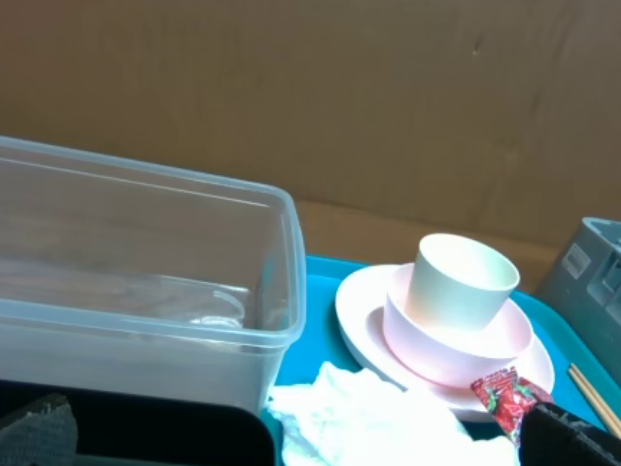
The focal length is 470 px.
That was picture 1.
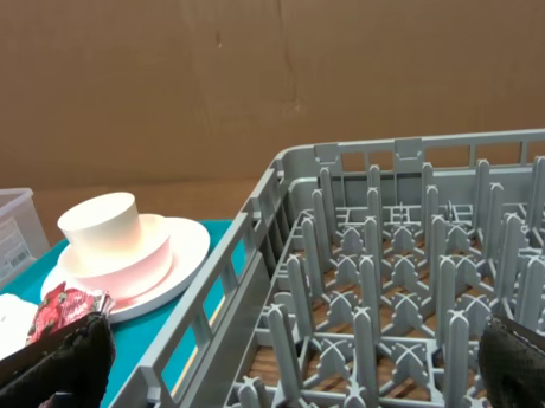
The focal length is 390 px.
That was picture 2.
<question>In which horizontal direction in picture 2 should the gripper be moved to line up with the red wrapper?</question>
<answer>left</answer>
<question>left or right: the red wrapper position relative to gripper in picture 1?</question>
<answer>right</answer>
